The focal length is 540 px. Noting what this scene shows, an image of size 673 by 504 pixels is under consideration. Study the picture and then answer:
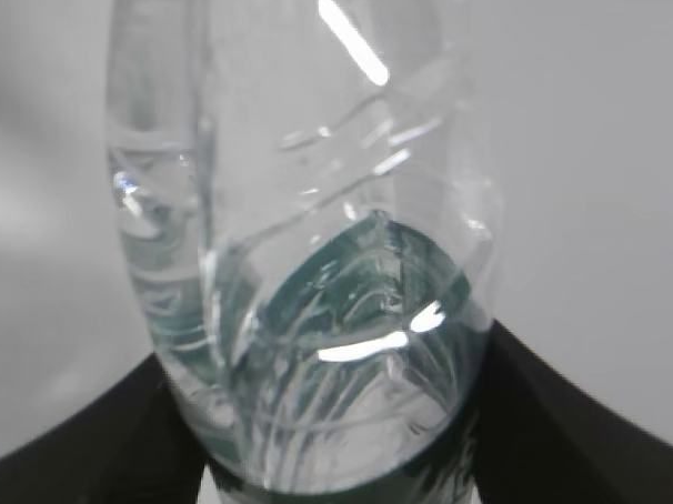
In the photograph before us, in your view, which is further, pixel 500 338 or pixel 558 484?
pixel 500 338

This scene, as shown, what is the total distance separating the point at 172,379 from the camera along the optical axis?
94 millimetres

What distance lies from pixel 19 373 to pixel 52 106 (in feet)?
0.333

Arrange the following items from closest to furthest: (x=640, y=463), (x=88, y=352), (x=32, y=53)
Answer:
(x=640, y=463) → (x=32, y=53) → (x=88, y=352)

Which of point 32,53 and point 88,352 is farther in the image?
point 88,352

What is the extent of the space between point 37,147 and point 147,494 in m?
0.161

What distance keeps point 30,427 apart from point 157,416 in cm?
16.5

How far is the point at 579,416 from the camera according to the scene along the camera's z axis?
78 mm

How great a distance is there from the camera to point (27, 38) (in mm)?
187

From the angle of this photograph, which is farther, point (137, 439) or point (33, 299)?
point (33, 299)

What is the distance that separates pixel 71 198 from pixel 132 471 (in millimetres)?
172

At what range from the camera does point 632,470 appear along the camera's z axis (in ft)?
0.212

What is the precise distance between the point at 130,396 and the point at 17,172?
0.143 m

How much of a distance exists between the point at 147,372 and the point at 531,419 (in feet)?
0.202

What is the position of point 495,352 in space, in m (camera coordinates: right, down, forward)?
(0.028, 0.018, 0.097)

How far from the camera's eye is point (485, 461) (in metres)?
0.103

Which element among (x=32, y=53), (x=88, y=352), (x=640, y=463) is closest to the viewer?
(x=640, y=463)

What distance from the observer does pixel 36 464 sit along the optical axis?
6.9 cm

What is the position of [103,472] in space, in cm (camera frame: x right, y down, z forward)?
(-2.8, 2.6, 6.8)

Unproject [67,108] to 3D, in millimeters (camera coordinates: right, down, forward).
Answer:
(-103, -55, 210)

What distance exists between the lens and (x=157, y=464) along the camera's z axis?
8.5cm

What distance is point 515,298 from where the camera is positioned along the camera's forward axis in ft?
1.060

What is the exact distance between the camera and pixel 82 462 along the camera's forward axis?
0.070m
